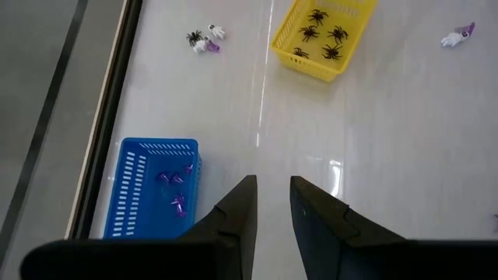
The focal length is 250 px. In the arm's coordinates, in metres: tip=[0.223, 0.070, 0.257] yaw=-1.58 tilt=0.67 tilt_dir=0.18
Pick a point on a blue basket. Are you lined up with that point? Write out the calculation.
Blue basket: at (156, 198)
Where the gripper would land if lowered straight down: (286, 211)
Gap right in the picture ≈ -0.194 m
Gap up in the picture ≈ 0.019 m
Picture right, in the arm's axes = (cos(yaw), sin(yaw)) = (cos(-1.58), sin(-1.58)) = (-0.009, -1.000)
Picture up, in the arm's axes = (-sin(yaw), cos(yaw)) = (1.000, -0.009)
Move = gap right * picture right + gap up * picture up = -0.194 * (-0.009, -1.000) + 0.019 * (1.000, -0.009) = (0.021, 0.194) m
New position = tip + move = (0.223, 0.070) + (0.021, 0.194) = (0.244, 0.264) m
Distance to move = sqrt(0.021^2 + 0.194^2) = 0.195 m
Lined up (within 0.02 m)? 0.195 >= 0.02, so no
